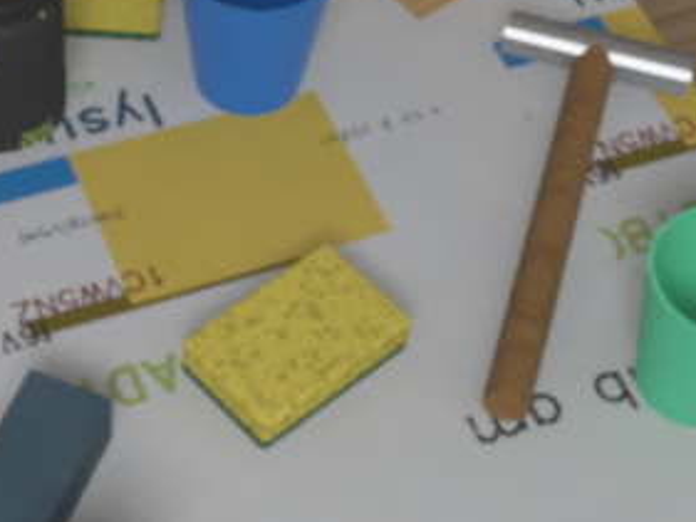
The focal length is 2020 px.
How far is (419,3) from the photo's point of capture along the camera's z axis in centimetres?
122.2

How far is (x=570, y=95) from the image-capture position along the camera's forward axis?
1.176 metres

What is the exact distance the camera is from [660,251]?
103.4 cm

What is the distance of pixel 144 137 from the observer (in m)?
1.156

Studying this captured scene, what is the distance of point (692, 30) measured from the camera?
2102 millimetres

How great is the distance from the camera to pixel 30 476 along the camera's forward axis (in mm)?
971

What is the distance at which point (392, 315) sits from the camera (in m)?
1.064

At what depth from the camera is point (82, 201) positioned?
1.124 meters
